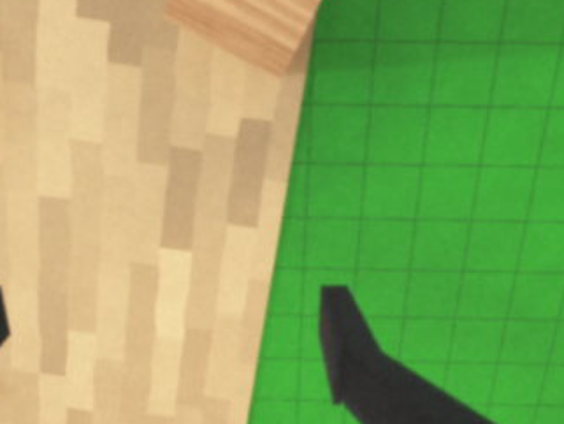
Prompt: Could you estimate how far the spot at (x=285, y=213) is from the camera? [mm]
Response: around 213 mm

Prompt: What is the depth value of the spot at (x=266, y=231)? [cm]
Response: around 21.3 cm

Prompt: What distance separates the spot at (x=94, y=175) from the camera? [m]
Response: around 0.205 m

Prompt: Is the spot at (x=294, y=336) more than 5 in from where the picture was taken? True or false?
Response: true

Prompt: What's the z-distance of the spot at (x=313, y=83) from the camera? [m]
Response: around 0.199 m

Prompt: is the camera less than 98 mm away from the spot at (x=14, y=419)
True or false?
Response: false

